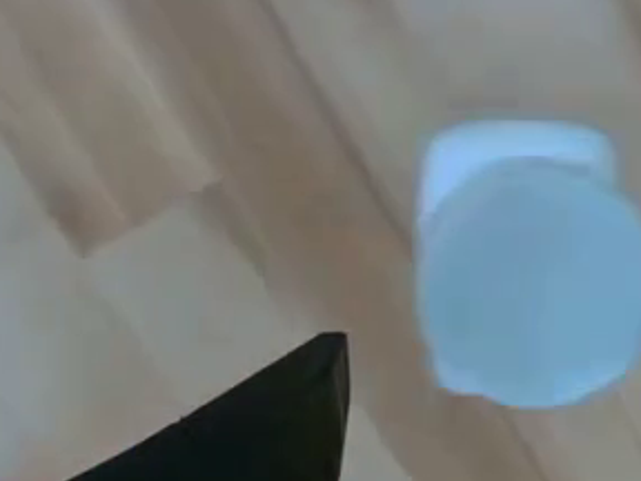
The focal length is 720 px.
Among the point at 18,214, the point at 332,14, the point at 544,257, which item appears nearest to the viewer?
the point at 544,257

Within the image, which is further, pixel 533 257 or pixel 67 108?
pixel 67 108

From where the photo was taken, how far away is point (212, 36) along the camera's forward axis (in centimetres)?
18.9

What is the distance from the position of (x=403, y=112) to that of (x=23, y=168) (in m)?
0.100

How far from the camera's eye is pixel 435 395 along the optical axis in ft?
0.679

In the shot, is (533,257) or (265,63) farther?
(265,63)

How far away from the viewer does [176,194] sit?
201 millimetres

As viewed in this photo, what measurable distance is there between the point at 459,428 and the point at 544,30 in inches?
4.53

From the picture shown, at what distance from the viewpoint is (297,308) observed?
205mm

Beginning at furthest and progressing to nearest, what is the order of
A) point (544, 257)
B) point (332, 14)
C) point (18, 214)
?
point (18, 214), point (332, 14), point (544, 257)

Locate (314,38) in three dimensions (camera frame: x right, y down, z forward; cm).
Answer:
(-0.1, -5.1, 18.6)

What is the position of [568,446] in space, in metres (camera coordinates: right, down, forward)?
(0.074, 0.062, 0.206)

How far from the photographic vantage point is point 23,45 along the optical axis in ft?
0.643

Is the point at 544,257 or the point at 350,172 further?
the point at 350,172

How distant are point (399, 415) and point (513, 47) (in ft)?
0.355

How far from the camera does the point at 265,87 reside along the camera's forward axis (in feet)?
0.626

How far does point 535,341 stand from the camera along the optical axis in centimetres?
11.1

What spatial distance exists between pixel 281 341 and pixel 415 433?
0.156 ft

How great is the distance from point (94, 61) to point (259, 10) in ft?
0.143

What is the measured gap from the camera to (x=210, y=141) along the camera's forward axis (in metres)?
0.196

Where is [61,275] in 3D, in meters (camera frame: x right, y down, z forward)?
(-0.068, 0.009, 0.211)

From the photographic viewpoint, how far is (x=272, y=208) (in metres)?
0.199
